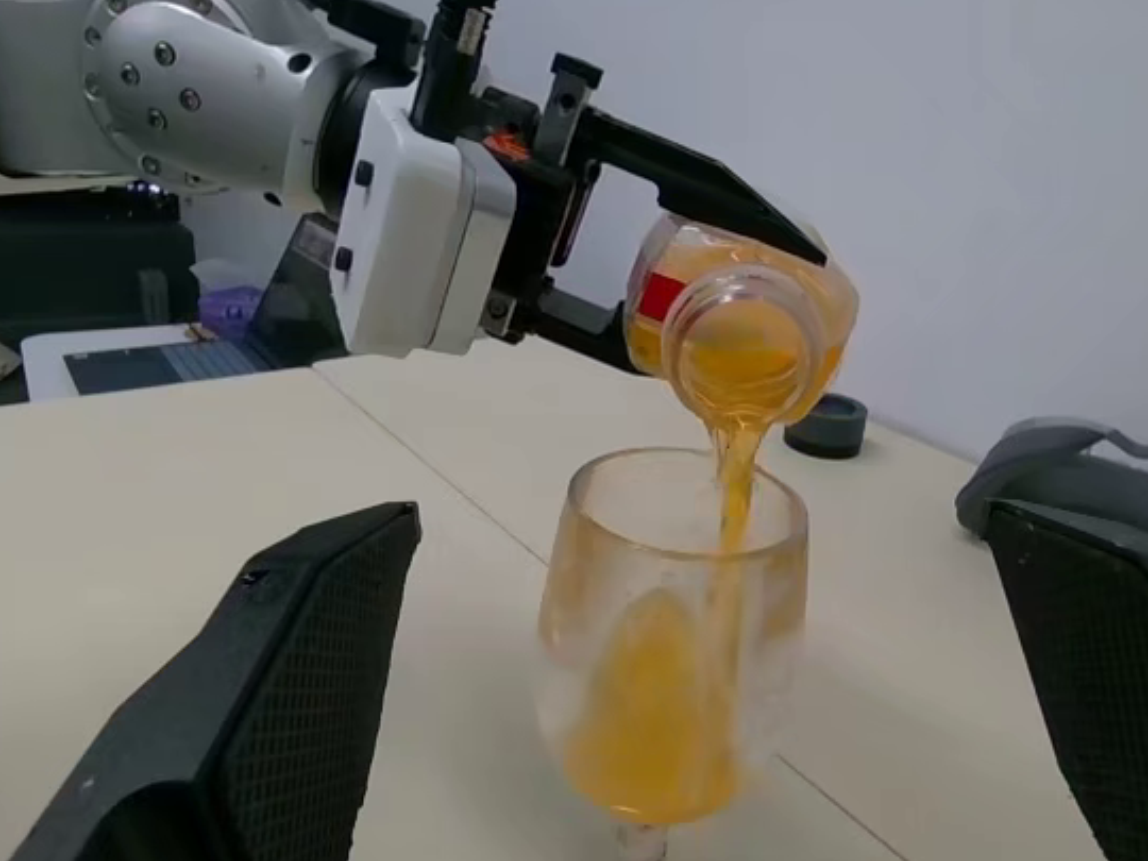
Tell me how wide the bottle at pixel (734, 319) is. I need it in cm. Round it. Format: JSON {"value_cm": 6}
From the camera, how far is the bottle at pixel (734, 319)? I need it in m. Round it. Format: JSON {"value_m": 0.21}
